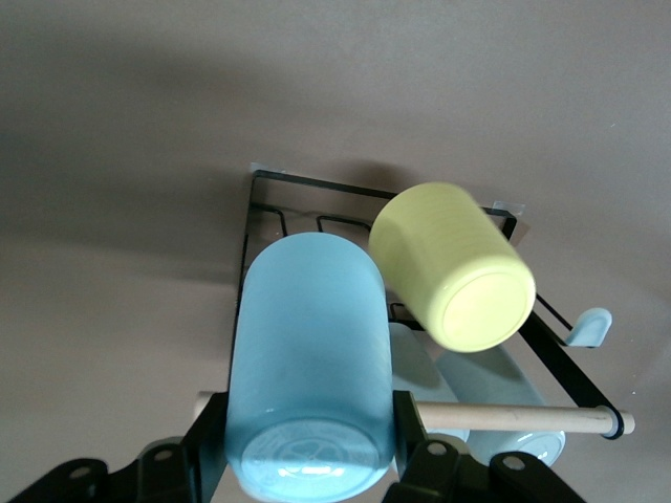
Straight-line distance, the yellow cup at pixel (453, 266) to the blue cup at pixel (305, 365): 0.097 meters.
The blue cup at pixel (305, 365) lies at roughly 0.127 meters from the camera.
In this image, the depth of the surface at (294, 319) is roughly 0.141 meters.
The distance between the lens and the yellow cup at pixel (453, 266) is 0.193 meters.
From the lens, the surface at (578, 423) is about 0.231 meters away.
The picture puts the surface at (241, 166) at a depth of 0.309 meters.
